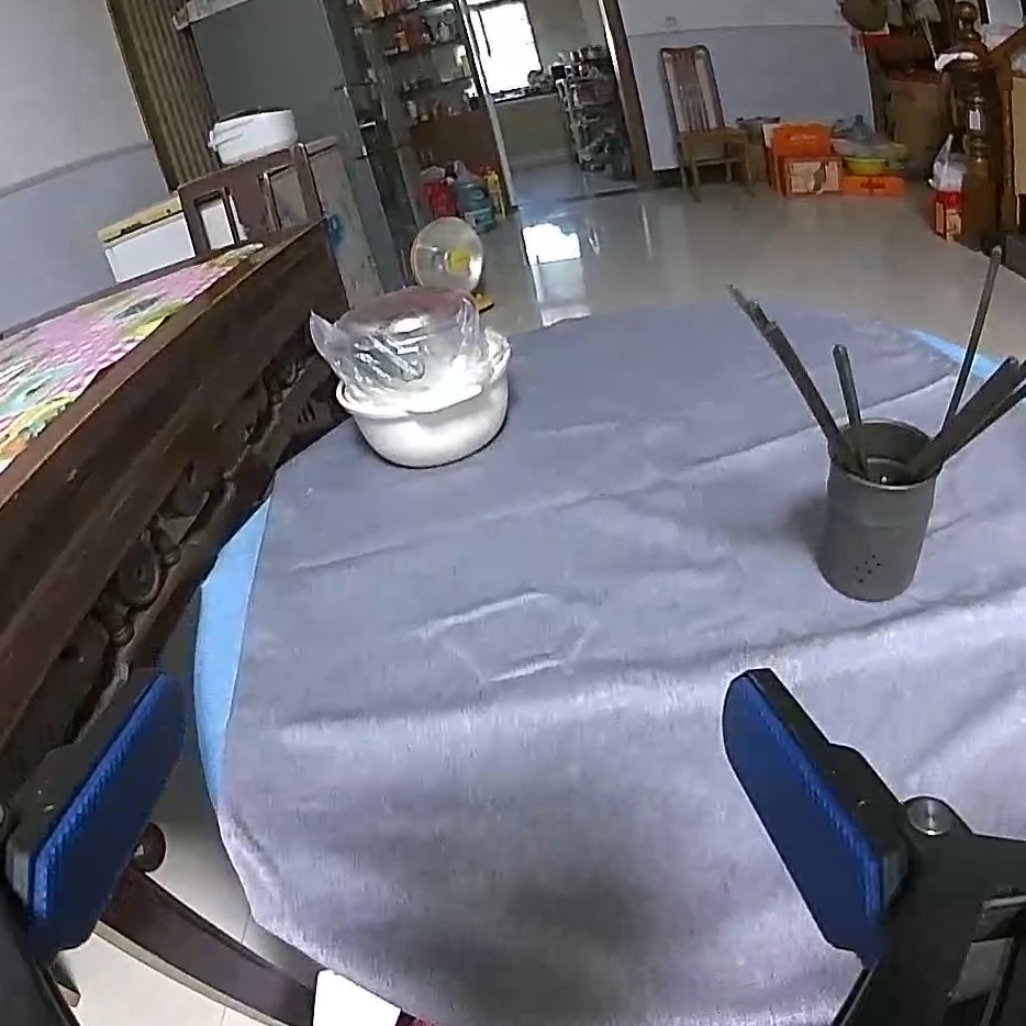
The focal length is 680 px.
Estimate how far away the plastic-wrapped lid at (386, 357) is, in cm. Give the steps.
Physical size ≈ 14.0 cm
Endpoints: (336, 372), (481, 330)
Size in the image = √((481 − 336)² + (372 − 330)²) = 151 px
Distance from the camera = focal length × physical size / size in the image = 680 × 14.0 / 151 = 63.0 cm
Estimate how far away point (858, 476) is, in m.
0.363
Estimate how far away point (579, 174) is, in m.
4.487
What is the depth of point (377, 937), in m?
0.290
